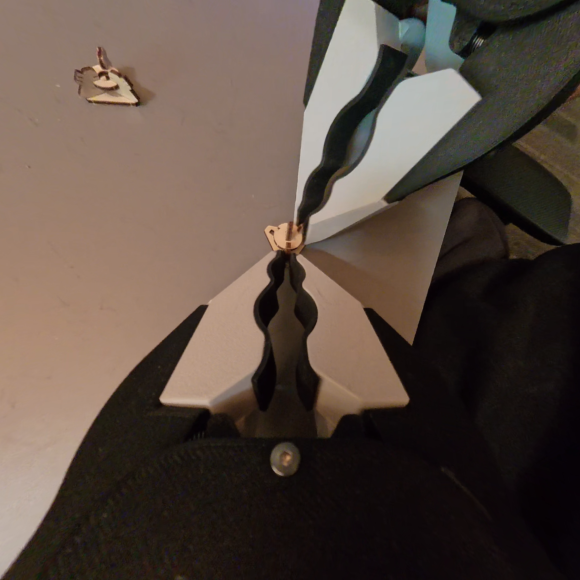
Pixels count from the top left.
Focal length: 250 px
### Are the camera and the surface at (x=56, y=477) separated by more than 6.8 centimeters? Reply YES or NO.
YES

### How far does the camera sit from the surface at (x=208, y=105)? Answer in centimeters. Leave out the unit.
17.6

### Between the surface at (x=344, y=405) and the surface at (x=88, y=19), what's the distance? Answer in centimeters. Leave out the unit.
28.4

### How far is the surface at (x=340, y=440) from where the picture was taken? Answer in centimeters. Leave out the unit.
5.4

